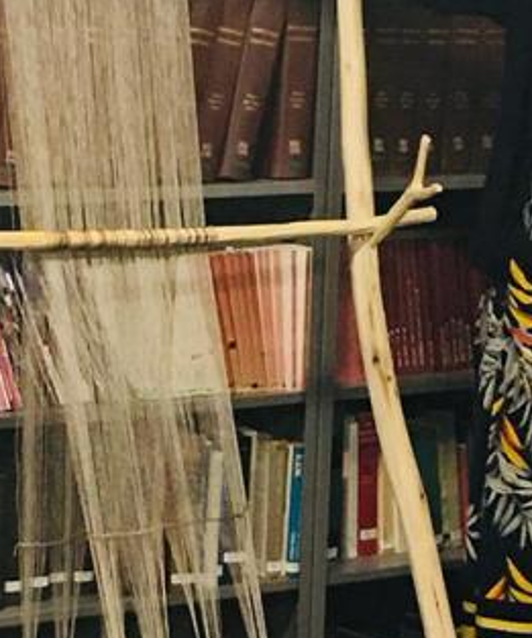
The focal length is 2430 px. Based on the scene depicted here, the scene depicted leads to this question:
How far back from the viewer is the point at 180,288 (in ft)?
11.1

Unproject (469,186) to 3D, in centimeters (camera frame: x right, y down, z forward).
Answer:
(34, -22, 405)

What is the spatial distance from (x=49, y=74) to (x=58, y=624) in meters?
0.76

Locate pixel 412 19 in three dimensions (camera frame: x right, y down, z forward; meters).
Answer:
(0.24, -0.49, 3.96)

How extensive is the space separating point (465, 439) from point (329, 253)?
498 millimetres

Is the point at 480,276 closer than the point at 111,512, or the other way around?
the point at 111,512

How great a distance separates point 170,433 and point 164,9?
0.59 meters

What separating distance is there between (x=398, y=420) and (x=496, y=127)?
0.51 metres

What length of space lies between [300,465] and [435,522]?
331mm

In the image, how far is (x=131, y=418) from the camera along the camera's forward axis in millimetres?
3303

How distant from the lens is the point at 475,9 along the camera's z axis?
148 inches

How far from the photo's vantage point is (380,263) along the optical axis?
3984 millimetres

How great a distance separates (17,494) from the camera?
140 inches

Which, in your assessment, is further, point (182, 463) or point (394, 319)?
point (394, 319)

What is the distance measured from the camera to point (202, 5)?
3702 mm

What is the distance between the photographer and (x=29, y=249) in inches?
128

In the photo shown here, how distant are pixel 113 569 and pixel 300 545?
0.72 meters

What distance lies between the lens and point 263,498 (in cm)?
392

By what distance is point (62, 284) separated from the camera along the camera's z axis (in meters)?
3.30

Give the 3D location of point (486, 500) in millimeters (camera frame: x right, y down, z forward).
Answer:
(343, 283, 3793)

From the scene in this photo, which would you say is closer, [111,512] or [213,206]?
[111,512]
